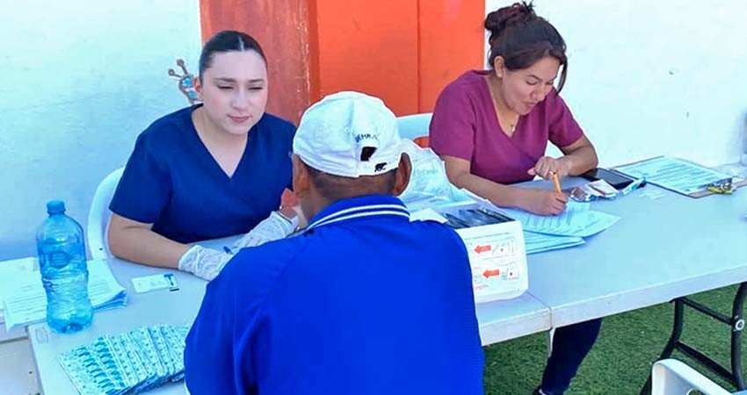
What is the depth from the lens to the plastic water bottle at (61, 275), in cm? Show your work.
Edges: (55, 200), (71, 332)
Real size parallel to the image plane ≈ 26.2 cm
Apparent size = sqrt((71 - 55)^2 + (332 - 200)^2) = 133 px
Focal length ≈ 790 px
Depth = focal length * real size / apparent size = 790 * 26.2 / 133 = 155.6 cm
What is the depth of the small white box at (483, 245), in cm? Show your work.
Edges: (470, 202), (515, 297)
Real size parallel to the image plane ≈ 20.6 cm
Apparent size = sqrt((515 - 470)^2 + (297 - 202)^2) = 105 px
Depth = focal length * real size / apparent size = 790 * 20.6 / 105 = 155.0 cm
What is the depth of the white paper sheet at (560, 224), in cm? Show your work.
Edges: (504, 211), (619, 219)
Real size parallel to the image plane ≈ 29.0 cm
Apparent size = sqrt((619 - 504)^2 + (219 - 211)^2) = 115 px
Depth = focal length * real size / apparent size = 790 * 29.0 / 115 = 199.2 cm
